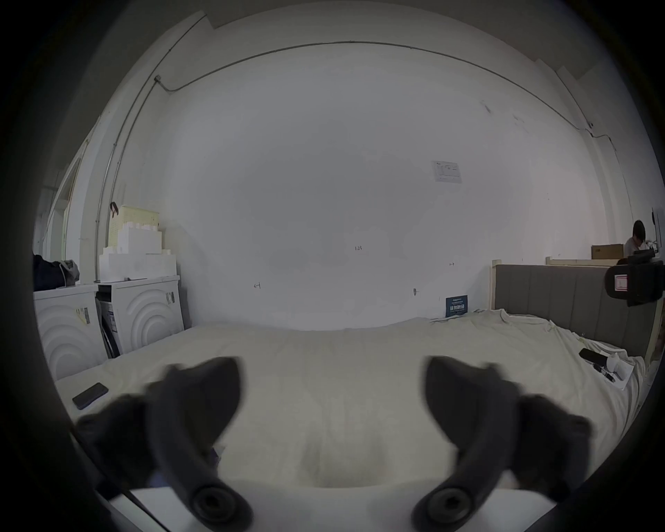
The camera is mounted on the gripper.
Prompt: distance camera the spot at pixel [396, 383]
(Unit: inches)
Response: 20.1

Prompt: Next, the distance between the spot at pixel [383, 417] and the spot at pixel [396, 383]. (Unit: inches)
Response: 6.2

Prompt: What is the distance between the spot at pixel [476, 219] and the spot at pixel [382, 241], measured point to point, in inches?
Response: 28.6

Prompt: I'm trying to tell which is farther from the camera, the spot at pixel [382, 241] or the spot at pixel [294, 419].
Response: spot at pixel [382, 241]

Prompt: Please tell me the depth of the spot at pixel [476, 219] as seen from the camera. (Unit: inches)
Response: 43.8

Prompt: Work out how far the spot at pixel [294, 419] is from the spot at pixel [487, 228]. (Unit: inches)
Response: 60.9

